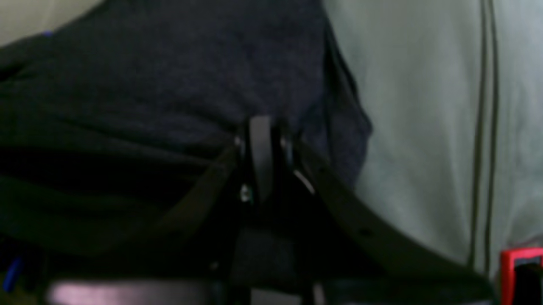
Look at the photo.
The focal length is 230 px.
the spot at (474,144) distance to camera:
14 centimeters.
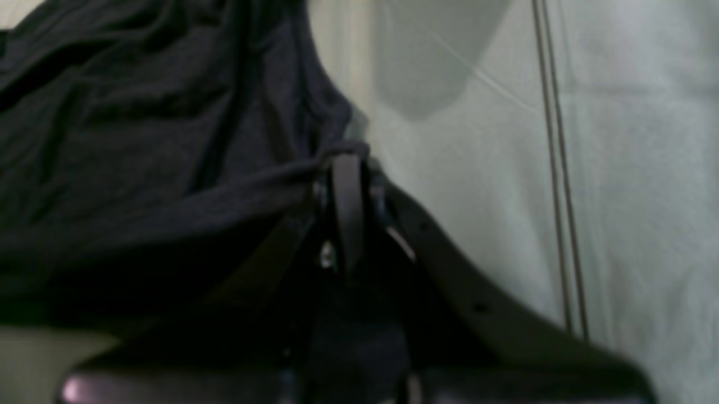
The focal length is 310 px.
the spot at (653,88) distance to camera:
20 centimeters.
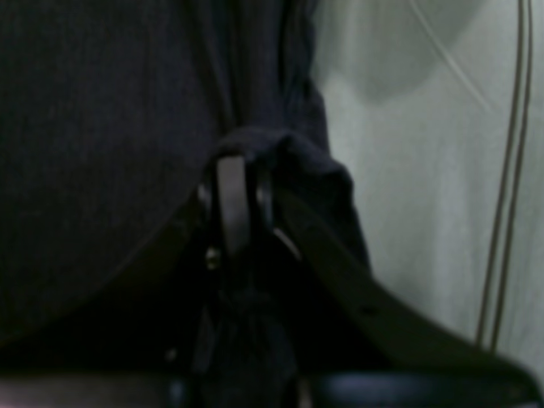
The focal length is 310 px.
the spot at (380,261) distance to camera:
19 centimeters.
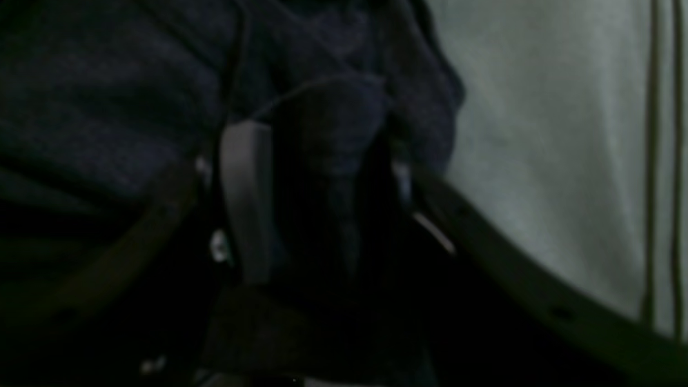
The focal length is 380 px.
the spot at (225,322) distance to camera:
12 centimeters.
